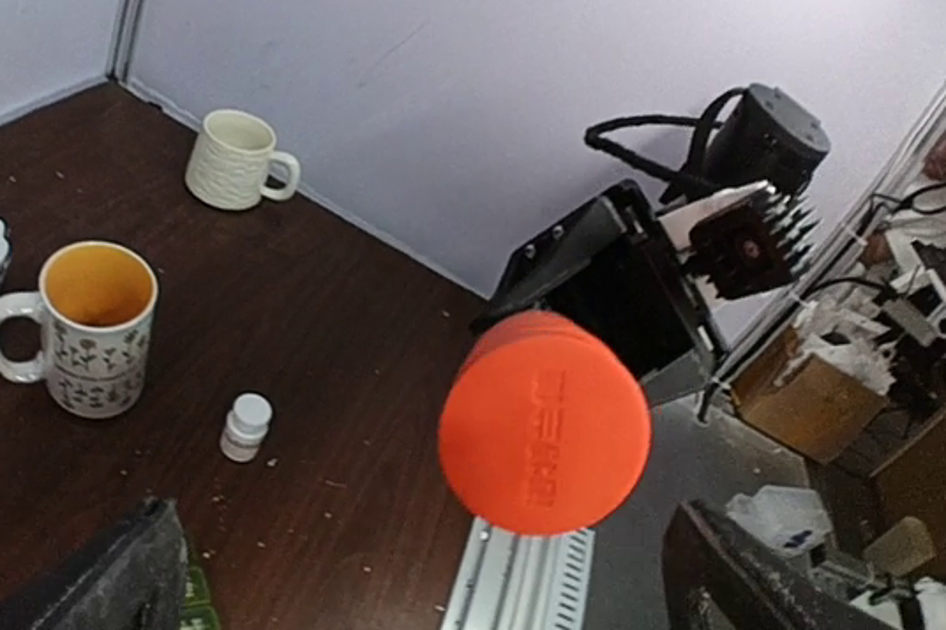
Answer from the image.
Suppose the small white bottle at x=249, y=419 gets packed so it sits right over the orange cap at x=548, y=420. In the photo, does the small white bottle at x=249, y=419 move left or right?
right
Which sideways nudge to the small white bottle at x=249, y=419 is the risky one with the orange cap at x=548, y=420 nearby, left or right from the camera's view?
right
